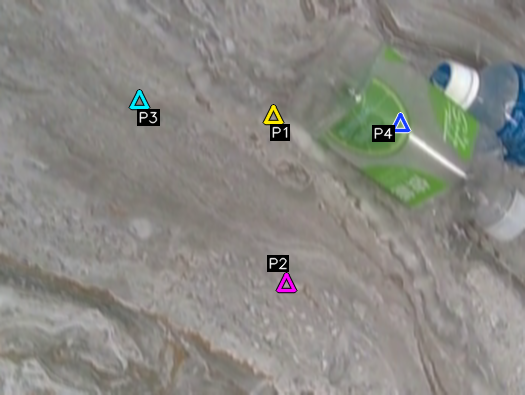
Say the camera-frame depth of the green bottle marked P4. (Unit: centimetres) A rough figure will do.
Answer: 31 centimeters
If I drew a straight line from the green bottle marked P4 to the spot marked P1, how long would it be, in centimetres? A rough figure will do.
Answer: 8 centimeters
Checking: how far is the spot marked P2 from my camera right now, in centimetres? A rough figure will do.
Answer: 32 centimeters
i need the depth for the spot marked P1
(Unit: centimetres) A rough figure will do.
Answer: 35 centimeters
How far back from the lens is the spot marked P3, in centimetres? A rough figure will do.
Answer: 32 centimeters
